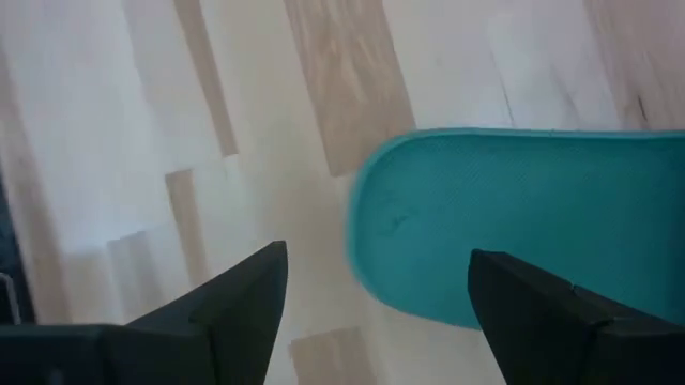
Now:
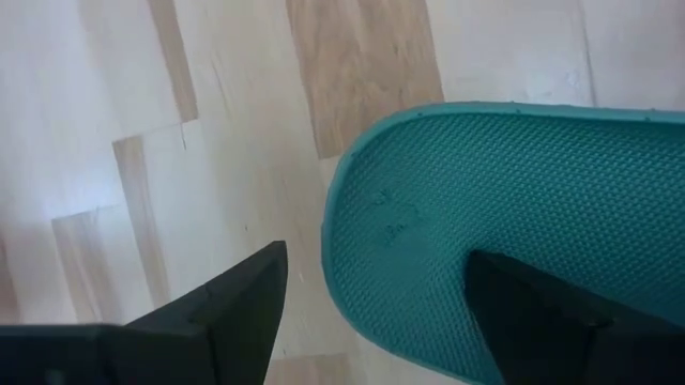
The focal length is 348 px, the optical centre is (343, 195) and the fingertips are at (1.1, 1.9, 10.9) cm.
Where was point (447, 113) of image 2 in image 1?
[429, 136]
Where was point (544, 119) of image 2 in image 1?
[490, 138]
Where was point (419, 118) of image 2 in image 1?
[410, 140]
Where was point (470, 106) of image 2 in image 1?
[442, 131]
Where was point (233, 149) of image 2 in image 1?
[266, 174]
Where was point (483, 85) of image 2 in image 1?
[443, 119]
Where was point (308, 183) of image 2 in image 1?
[325, 195]
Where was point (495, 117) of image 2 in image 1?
[460, 137]
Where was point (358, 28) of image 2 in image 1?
[356, 91]
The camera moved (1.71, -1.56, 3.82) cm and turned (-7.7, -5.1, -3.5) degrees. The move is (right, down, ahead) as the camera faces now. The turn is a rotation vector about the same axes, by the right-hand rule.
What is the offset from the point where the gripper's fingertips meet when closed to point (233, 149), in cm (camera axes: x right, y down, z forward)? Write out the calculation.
Match in image 1: (266, 174)
Lens distortion: small
With the camera's turn undone = (266, 174) rotated by (7.7, 5.1, 3.5) degrees = (300, 123)
Shift in x = 300 - 233 = 67 px
Pixels from centre = 300 - 343 = -43 px
Depth = (focal length * move right - pixels from centre * move ahead) / shift = (348 * 1.71 - (-43) * 3.82) / 67 = (595.08 - (-164.26)) / 67 = 759.34 / 67 = 11.3 cm
Right of the camera = (x - centre x) * depth / focal length = (233 - 343) * 11.3 / 348 = -3.6 cm
Down from the camera = (y - centre y) * depth / focal length = (149 - 195) * 11.3 / 348 = -1.5 cm
From the fingertips = (right, down, depth) - fingertips = (-3.6, -1.5, 11.3) - (1.1, 1.9, 10.9) = (-4.7, -3.4, 0.4) cm
Between the fingers? no
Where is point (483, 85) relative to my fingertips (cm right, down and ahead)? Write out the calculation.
Match in image 1: (443, 119)
Lens distortion: small, but the shift is too small to rely on once the turn is undone
Depth by eye: about 9.7 cm
Right of the camera = (x - centre x) * depth / focal length = (483 - 343) * 9.7 / 348 = 3.9 cm
Down from the camera = (y - centre y) * depth / focal length = (85 - 195) * 9.7 / 348 = -3.1 cm
From the fingertips = (right, down, depth) - fingertips = (3.9, -3.1, 9.7) - (1.1, 1.9, 10.9) = (2.8, -5.0, -1.2) cm
Between the fingers? no
